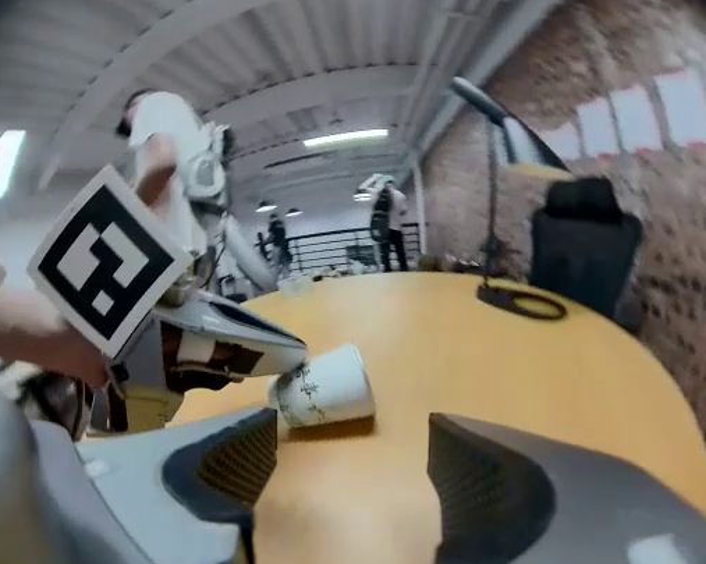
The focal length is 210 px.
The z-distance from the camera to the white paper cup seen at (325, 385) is sixteen centimetres.
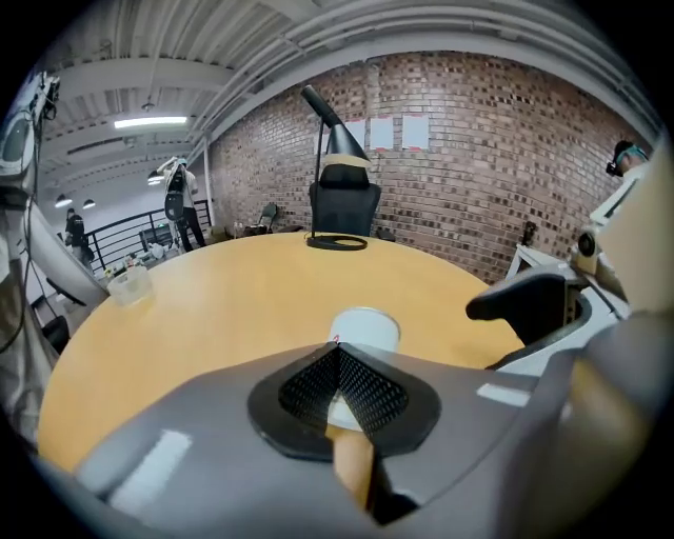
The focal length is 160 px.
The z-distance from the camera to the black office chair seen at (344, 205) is one hundred thirteen centimetres.
